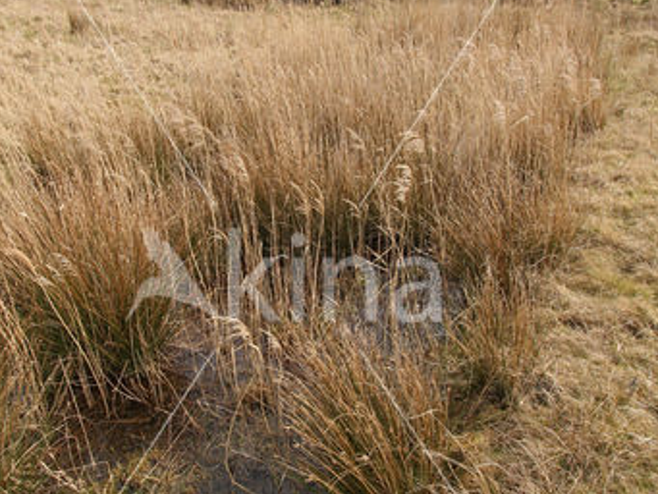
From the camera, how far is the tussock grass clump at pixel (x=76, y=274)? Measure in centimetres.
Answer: 201.3 centimetres.
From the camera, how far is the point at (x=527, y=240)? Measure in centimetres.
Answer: 254.3 centimetres.
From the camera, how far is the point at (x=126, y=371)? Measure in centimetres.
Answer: 213.9 centimetres.
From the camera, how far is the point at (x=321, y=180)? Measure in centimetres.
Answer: 279.1 centimetres.
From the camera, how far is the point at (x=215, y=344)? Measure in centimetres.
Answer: 230.6 centimetres.
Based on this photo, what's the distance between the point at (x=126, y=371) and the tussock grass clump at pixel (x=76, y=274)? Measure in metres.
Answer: 0.363 metres.
